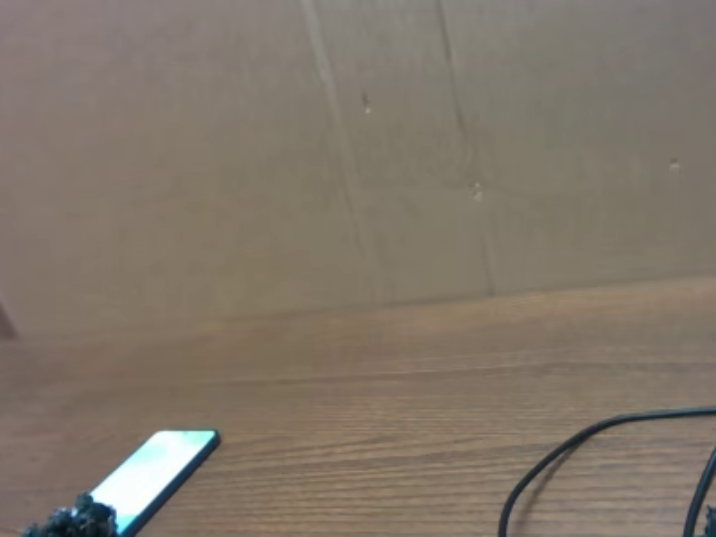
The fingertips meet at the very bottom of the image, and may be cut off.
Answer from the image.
What is the distance that the fingertips are from the phone? Measure in centimetres. Digits only.
=> 44.9
